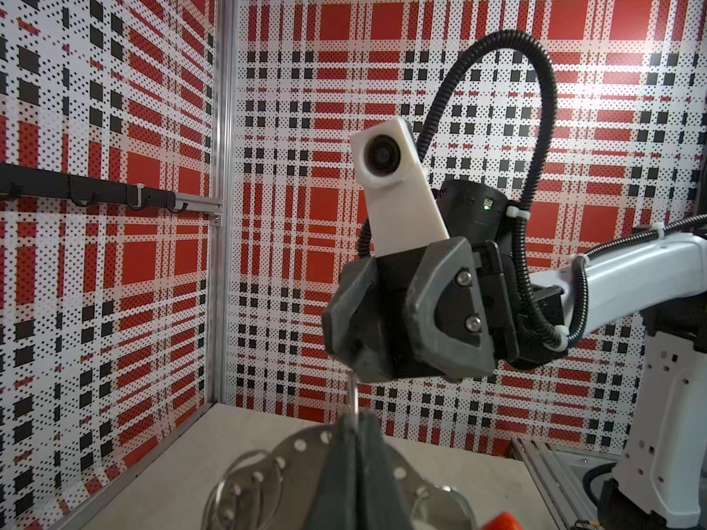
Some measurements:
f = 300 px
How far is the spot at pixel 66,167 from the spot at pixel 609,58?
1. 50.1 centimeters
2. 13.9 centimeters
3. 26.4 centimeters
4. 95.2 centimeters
4. 95.2 centimeters

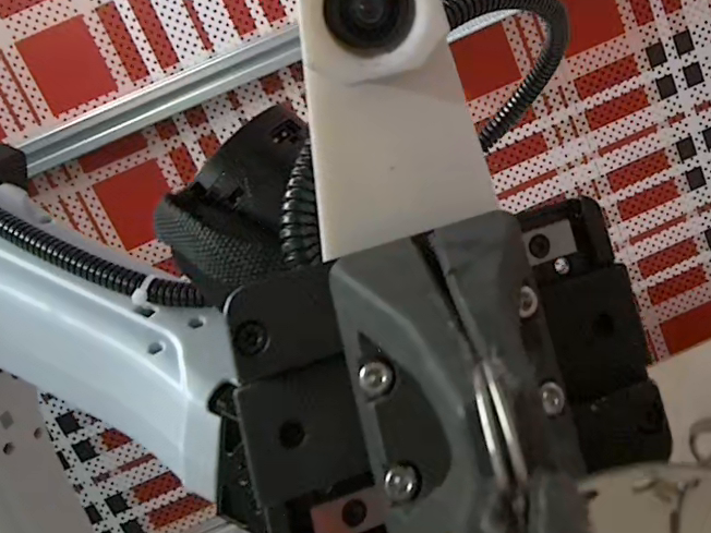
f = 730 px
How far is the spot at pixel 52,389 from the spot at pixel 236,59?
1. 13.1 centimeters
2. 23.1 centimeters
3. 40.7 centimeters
3. 40.7 centimeters

